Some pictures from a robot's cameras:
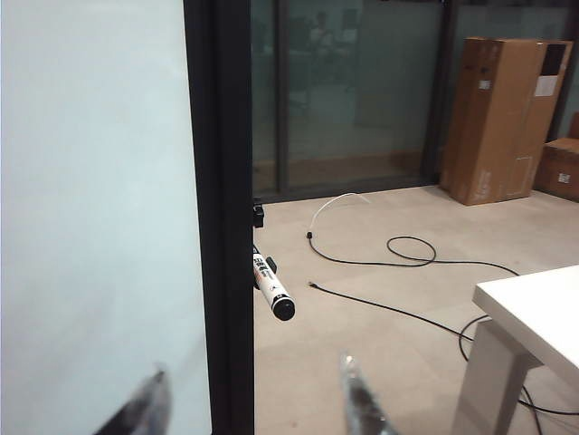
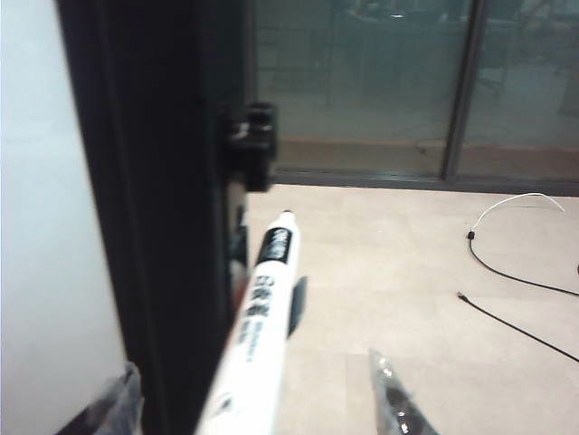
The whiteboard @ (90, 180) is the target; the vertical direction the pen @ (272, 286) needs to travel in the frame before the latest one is up.
